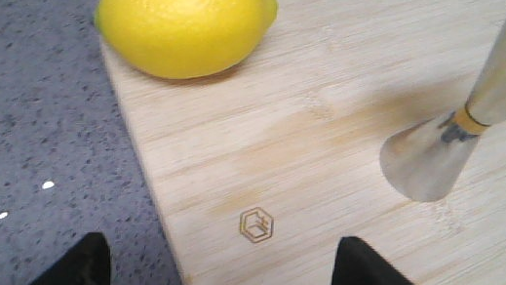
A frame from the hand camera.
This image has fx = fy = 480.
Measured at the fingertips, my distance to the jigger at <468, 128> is 14.9 cm.
